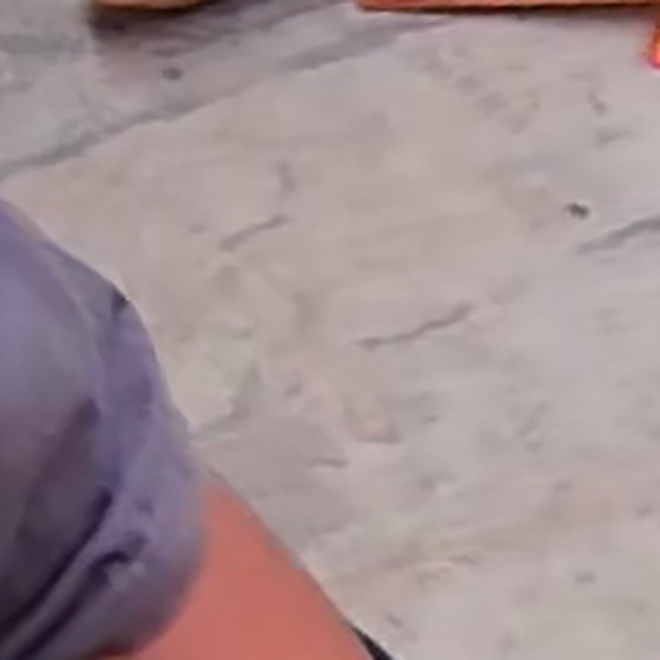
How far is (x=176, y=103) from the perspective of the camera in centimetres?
127.4

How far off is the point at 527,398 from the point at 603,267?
131mm

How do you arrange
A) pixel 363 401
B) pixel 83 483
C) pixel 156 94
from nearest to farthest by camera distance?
1. pixel 83 483
2. pixel 363 401
3. pixel 156 94

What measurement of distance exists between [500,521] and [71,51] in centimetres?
50.1

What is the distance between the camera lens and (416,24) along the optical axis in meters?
1.333

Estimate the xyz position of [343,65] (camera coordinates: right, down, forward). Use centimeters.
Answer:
(1.1, -21.2, 130.7)

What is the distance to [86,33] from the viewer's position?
50.90 inches

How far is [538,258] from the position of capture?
123.3cm

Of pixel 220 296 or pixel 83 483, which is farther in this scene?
pixel 220 296

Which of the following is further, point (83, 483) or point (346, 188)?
point (346, 188)

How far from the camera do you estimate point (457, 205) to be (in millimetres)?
1255

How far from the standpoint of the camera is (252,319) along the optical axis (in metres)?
1.182

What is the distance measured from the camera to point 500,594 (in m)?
1.084

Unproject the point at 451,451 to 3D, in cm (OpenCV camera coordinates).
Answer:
(8.3, 8.2, 114.1)

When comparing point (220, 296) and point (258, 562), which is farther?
point (220, 296)

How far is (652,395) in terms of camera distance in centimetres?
116.3

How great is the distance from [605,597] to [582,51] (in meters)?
0.469

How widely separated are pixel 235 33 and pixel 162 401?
0.925m

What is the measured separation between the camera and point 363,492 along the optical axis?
111.0 centimetres

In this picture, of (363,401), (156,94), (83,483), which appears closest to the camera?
(83,483)

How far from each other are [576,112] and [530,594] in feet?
1.355

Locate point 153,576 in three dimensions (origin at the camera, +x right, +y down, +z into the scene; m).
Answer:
(-0.043, 0.059, 0.405)

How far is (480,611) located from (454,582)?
0.025 metres
